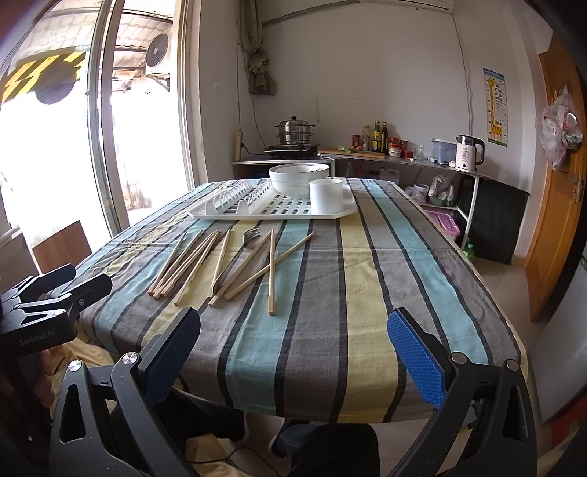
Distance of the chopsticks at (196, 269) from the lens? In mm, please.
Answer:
About 298 mm
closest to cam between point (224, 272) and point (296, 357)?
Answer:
Point (296, 357)
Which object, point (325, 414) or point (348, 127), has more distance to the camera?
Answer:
Point (348, 127)
